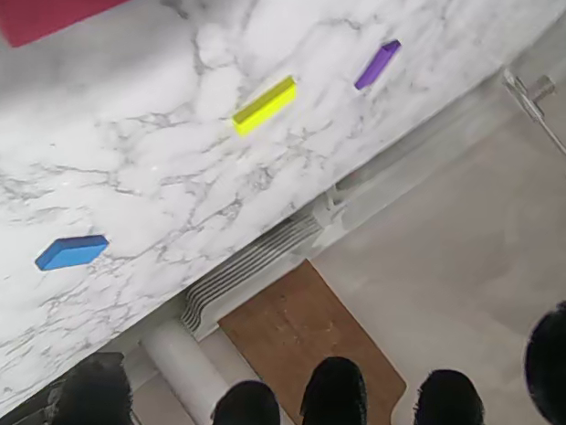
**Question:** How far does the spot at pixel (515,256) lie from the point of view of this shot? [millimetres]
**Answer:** Maybe 809 millimetres.

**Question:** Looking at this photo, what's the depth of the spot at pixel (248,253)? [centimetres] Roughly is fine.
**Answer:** The camera is 74 centimetres from the spot at pixel (248,253).

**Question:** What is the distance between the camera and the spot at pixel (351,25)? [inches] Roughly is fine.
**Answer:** It's roughly 12 inches from the lens.

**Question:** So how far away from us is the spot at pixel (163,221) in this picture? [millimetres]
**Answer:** It's roughly 375 millimetres from the lens.

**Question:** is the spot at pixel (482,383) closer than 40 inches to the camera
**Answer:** Yes

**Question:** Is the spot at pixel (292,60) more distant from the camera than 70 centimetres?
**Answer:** No

